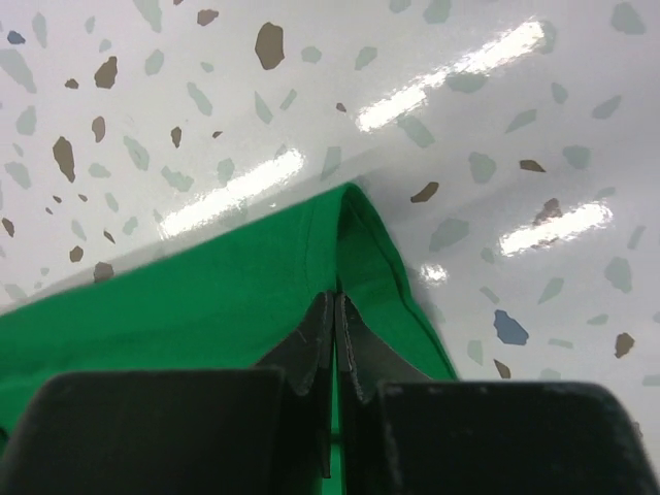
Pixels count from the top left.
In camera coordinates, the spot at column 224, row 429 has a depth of 0.031 m.
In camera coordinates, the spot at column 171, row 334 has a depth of 0.236 m.
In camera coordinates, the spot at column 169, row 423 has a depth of 0.031 m.
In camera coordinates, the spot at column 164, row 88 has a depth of 0.200 m.
